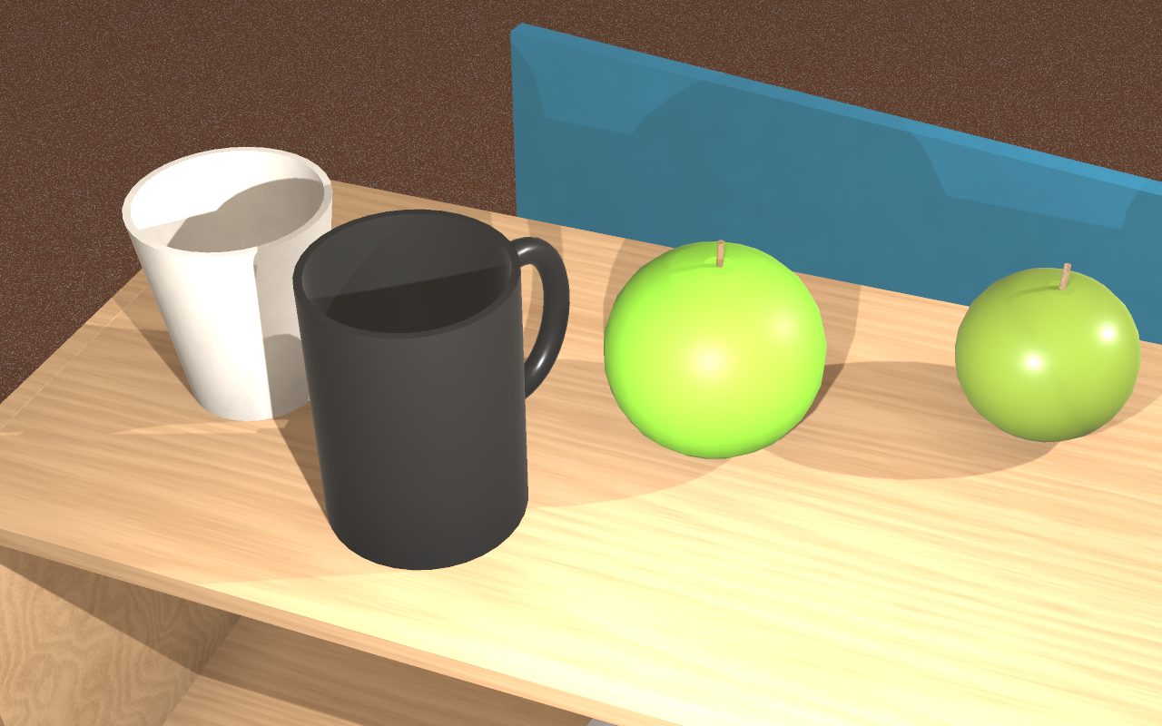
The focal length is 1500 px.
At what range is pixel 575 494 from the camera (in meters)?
0.556

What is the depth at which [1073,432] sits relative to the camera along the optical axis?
554mm

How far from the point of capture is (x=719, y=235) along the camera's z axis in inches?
52.88

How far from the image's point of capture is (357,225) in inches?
20.25

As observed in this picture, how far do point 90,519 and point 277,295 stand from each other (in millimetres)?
106

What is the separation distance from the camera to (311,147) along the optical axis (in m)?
3.288

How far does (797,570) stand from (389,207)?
291mm

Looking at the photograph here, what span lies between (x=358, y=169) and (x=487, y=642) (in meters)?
2.798

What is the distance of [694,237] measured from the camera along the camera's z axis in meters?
1.358

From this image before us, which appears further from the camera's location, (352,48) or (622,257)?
(352,48)

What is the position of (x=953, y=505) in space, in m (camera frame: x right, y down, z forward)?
(0.137, 0.053, 0.551)

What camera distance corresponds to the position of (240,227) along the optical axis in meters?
0.602

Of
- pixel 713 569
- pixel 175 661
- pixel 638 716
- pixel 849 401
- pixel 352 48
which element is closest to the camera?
pixel 638 716

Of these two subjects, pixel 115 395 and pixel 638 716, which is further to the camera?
pixel 115 395

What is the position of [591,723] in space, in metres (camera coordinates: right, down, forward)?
(0.005, 0.177, 0.735)

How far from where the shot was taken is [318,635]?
0.513m

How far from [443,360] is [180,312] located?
134 mm
